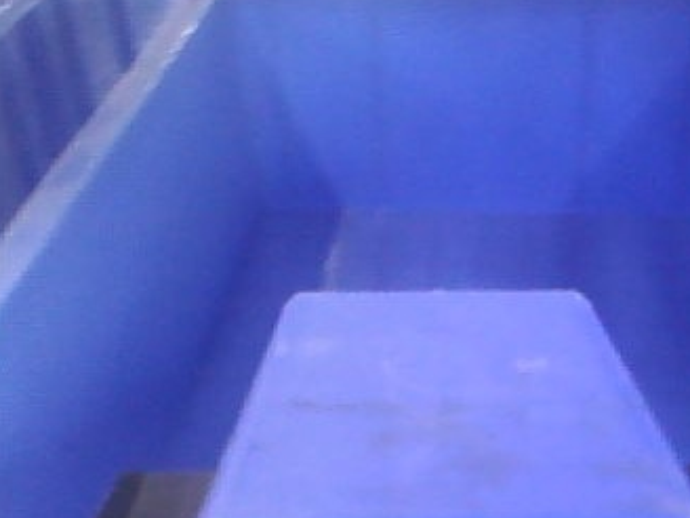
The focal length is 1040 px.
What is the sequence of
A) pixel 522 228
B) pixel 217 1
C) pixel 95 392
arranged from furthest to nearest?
pixel 522 228 > pixel 217 1 > pixel 95 392

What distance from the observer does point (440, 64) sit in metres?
0.666

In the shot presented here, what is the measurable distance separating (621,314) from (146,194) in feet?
0.934

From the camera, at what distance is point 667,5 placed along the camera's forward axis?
623 mm

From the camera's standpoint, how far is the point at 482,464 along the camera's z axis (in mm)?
84

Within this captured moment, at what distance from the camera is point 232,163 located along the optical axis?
66.0cm

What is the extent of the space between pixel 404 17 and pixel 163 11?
1.133 ft

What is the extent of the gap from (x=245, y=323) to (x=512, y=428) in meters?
0.555

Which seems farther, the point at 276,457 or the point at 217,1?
the point at 217,1

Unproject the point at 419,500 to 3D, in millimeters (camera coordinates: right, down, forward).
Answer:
(6, 18, 79)

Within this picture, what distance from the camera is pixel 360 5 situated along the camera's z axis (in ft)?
2.132

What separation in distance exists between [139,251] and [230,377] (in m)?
0.111

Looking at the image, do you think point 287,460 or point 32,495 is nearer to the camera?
point 287,460

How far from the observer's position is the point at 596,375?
9.9cm

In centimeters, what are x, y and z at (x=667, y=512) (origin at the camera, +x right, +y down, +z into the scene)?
(2.4, 1.9, 7.7)

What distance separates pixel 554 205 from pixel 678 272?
102 millimetres

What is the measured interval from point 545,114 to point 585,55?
0.047 m

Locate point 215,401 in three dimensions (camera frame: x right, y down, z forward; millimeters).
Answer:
(-70, 78, 583)

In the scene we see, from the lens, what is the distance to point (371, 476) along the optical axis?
83 millimetres

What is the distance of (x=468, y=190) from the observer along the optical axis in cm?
71.1

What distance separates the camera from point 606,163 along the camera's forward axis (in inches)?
26.99

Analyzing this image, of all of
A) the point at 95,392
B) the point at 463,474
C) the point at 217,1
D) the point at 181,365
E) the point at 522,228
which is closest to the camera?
the point at 463,474

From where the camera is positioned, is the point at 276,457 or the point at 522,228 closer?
the point at 276,457
